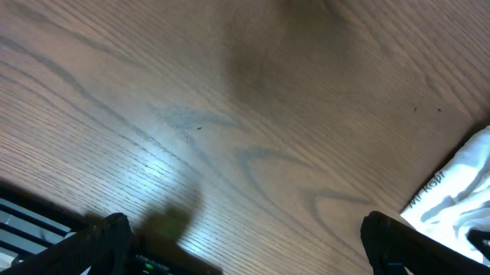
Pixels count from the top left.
Lateral offset direction of the white shirt located at [459, 195] relative to the TCP: left or right?
=> Right
How far does the TCP still need to travel forward to reach the level of the white shirt located at [459, 195] (metres)?
=> About 0.214 metres
